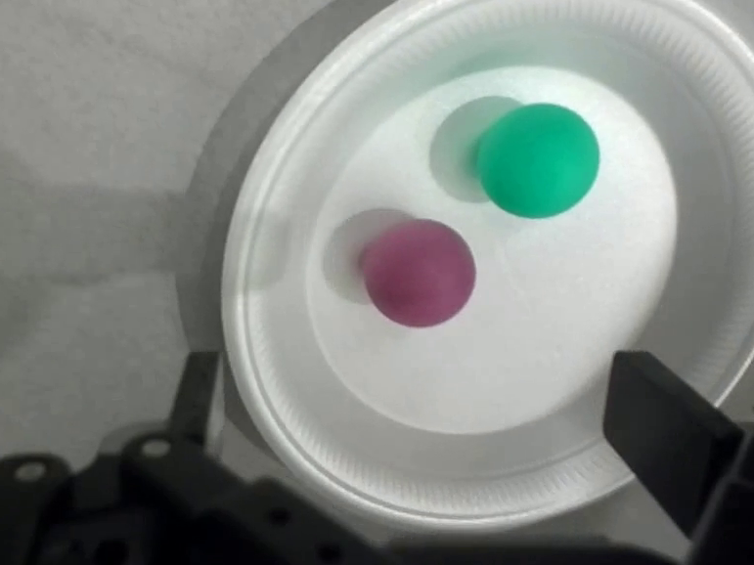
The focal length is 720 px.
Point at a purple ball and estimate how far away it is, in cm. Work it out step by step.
Position in the image: (415, 260)
Edges: (370, 298), (469, 248)
Apparent span = √((469 - 370)² + (298 - 248)²) = 111 px
True span ≈ 3.8 cm
Depth = focal length · true span / apparent span = 720 · 3.8 / 111 = 24.6 cm
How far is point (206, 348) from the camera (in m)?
0.279
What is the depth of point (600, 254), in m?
0.287
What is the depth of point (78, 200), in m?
0.250
